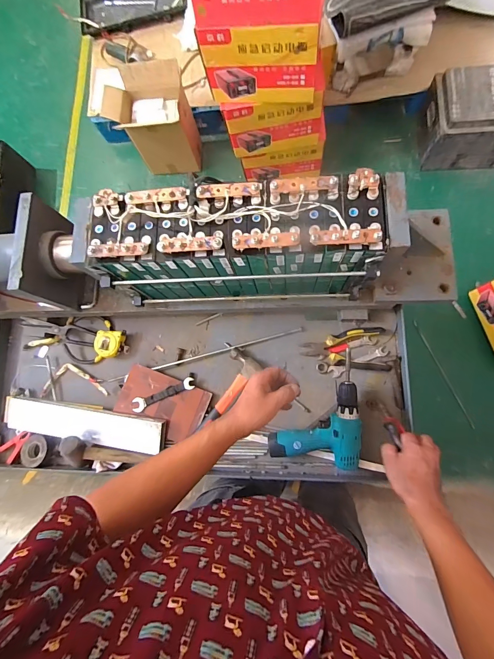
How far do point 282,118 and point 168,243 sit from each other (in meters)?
0.972

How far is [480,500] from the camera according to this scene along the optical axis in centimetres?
126.3

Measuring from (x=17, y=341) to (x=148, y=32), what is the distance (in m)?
1.737

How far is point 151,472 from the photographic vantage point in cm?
42.1

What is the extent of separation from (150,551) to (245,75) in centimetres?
127.2

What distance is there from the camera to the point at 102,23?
1679mm

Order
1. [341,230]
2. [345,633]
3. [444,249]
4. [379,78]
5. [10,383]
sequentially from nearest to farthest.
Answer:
1. [345,633]
2. [341,230]
3. [444,249]
4. [10,383]
5. [379,78]

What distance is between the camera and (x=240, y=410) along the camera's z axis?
0.497 meters

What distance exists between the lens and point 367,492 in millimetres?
1262

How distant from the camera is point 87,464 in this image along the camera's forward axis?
765mm

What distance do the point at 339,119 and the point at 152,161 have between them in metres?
0.954

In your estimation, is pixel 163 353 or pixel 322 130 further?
pixel 322 130

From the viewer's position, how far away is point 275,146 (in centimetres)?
133.5

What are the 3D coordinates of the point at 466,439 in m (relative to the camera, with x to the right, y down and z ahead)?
(0.904, 0.453, 1.312)

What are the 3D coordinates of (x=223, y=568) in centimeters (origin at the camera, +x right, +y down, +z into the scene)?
(-2.0, 20.1, 26.8)

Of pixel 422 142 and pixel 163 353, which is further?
pixel 422 142

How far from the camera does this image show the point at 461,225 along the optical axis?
1411 millimetres

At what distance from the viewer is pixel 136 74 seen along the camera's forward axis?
137.1cm

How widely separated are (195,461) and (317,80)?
3.989 ft

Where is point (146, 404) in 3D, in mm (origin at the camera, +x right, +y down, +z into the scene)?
(-241, 180, 765)

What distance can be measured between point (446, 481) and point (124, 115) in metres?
2.068

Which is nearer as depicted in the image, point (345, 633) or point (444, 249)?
point (345, 633)

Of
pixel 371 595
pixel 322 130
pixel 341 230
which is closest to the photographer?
pixel 371 595
